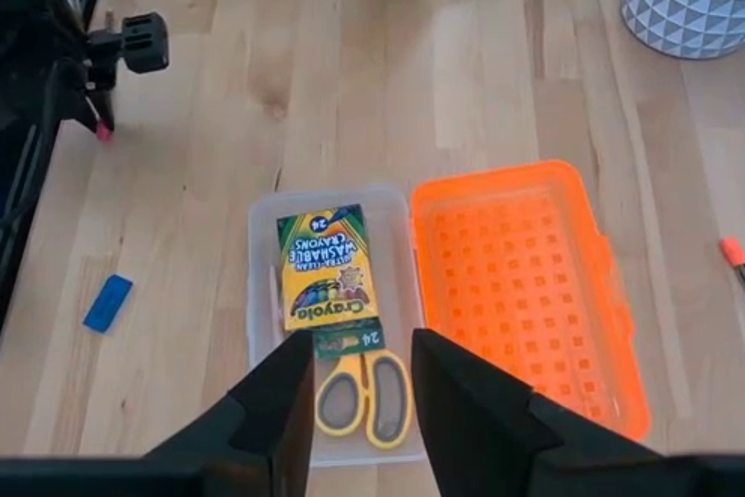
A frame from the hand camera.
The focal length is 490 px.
- For a vector drawn from the orange lid seen at (x=523, y=299) to the scissors seen at (x=370, y=373) in image coordinates, does its horizontal component point left or right?
- Left
- To correct an aim that landed on the orange lid seen at (x=523, y=299) when the scissors seen at (x=370, y=373) was the target, which way in the image should it move, right or left?
- Left
